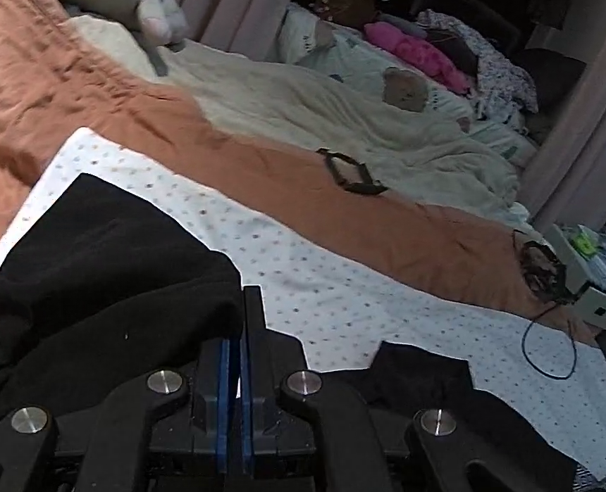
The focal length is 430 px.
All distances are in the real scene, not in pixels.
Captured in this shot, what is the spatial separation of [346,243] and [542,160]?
4.021 feet

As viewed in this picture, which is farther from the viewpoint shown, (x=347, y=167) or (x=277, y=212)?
(x=347, y=167)

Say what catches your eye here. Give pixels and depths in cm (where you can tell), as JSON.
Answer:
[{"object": "black coat", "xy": [99, 274]}, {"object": "dotted sheet", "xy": [345, 274], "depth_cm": 63.8}]

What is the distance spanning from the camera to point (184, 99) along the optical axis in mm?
619

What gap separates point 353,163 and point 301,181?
15.5cm

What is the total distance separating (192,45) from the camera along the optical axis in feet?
3.100

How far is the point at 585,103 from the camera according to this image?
1.285 meters

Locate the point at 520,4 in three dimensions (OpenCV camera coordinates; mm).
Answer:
(1037, -1019, 1552)

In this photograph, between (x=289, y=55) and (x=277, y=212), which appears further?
(x=289, y=55)

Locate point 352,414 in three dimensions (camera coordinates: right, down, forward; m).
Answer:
(0.010, 0.031, 0.075)

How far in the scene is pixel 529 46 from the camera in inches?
78.32

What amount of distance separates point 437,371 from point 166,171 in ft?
1.532

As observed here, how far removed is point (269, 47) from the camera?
120.3 centimetres

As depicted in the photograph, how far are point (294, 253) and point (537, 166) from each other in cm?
132.1

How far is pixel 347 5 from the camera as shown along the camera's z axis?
4.835 ft

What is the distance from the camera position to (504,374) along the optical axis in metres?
0.664

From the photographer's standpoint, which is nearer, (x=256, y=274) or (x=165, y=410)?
(x=165, y=410)

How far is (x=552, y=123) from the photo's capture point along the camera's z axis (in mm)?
1613
